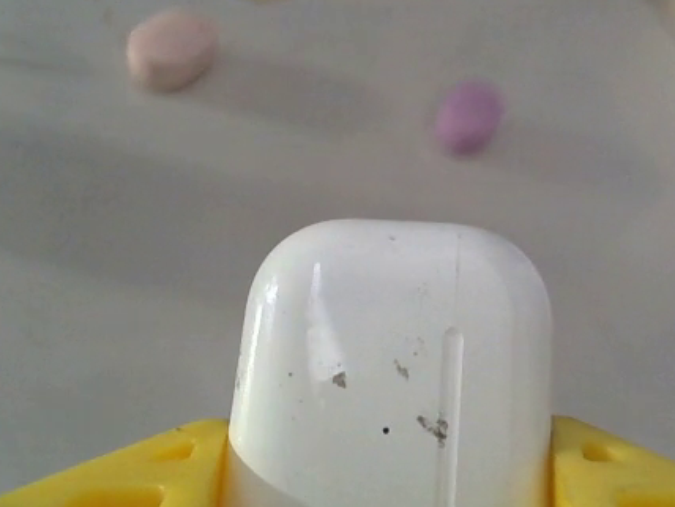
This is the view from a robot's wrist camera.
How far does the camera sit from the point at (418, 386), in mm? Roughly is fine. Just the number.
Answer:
79
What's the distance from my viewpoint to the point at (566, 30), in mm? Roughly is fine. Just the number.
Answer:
563
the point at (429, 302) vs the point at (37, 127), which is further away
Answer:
point at (37, 127)
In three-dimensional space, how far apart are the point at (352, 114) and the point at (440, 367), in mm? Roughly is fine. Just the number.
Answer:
353
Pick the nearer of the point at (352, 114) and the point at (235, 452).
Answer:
point at (235, 452)
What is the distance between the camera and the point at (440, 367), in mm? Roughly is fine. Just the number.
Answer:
79
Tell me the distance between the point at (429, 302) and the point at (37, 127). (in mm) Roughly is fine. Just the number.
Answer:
323
